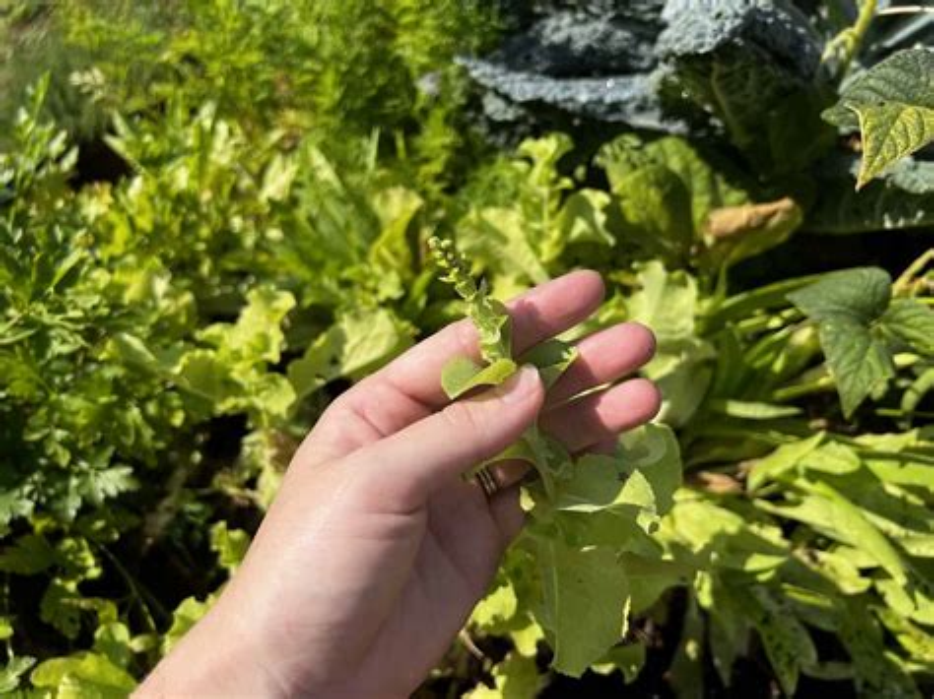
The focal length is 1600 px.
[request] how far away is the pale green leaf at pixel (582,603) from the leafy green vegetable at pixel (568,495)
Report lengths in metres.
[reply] 0.044 m
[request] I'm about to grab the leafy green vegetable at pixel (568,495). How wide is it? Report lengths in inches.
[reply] 3.2 in
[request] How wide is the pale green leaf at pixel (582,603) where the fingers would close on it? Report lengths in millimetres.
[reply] 30 mm
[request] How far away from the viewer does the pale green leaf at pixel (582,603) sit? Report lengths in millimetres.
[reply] 571 mm
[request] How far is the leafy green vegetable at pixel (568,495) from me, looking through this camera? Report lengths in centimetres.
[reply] 55.4 cm
